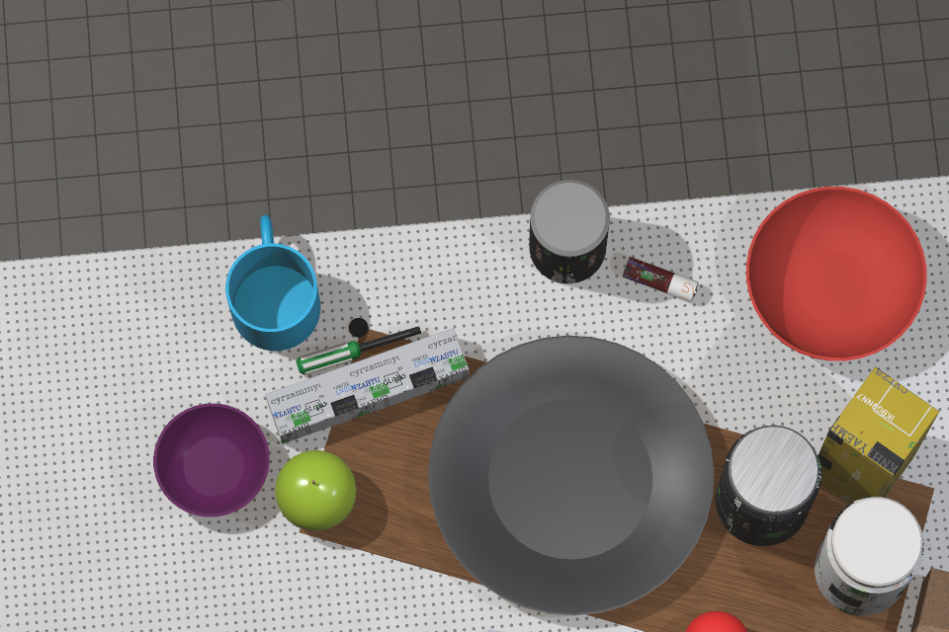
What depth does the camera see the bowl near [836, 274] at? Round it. 341cm
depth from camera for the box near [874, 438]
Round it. 317cm
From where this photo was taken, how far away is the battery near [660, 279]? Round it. 340cm
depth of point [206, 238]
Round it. 428cm
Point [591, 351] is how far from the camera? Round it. 338cm
